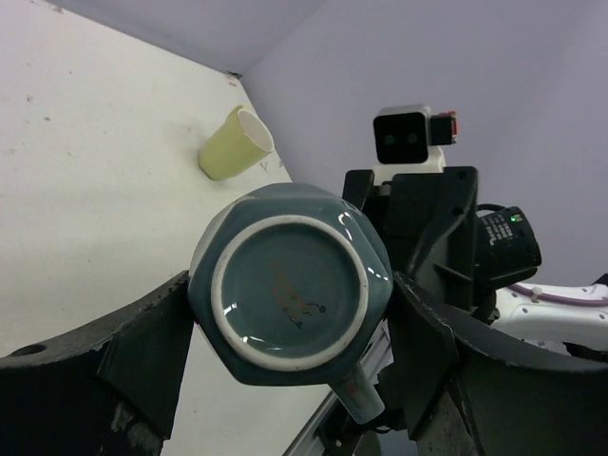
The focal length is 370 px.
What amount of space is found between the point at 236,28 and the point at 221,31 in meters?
0.034

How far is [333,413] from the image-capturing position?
0.572m

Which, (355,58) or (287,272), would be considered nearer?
(287,272)

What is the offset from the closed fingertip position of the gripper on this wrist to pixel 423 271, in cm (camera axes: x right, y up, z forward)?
(6.7, 0.4, 4.4)

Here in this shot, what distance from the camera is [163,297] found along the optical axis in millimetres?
112

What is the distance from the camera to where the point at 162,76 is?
2.175ft

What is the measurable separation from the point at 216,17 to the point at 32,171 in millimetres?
534

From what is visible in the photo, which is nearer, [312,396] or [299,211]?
[299,211]

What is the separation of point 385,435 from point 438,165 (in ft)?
1.939

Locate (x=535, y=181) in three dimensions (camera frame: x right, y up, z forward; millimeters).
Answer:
(451, 98, 734)

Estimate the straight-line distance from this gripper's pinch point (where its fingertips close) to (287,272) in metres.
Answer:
0.039

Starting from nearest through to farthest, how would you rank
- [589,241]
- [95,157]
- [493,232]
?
[493,232] → [95,157] → [589,241]

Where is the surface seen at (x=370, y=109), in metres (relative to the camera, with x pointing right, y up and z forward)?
(0.139, 0.281, 0.857)

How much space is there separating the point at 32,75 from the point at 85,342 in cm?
50.6

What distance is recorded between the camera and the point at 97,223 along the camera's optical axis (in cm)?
41.6

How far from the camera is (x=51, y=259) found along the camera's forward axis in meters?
0.357

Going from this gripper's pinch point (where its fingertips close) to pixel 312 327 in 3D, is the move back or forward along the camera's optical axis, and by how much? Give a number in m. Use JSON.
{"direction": "back", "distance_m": 0.036}

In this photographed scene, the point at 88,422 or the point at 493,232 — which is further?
the point at 493,232

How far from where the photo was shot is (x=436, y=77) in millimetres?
789

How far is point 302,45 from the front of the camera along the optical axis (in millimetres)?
908

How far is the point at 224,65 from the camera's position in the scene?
90.9cm

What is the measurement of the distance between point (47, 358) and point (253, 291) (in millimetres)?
54

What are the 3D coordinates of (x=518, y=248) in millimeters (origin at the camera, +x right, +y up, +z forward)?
(171, -14, 301)

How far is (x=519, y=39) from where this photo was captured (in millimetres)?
715

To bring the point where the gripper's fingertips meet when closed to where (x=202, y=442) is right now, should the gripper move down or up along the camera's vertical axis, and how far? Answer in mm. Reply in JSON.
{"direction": "down", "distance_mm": 201}

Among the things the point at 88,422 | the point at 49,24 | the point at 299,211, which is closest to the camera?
the point at 88,422

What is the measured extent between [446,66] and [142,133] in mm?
621
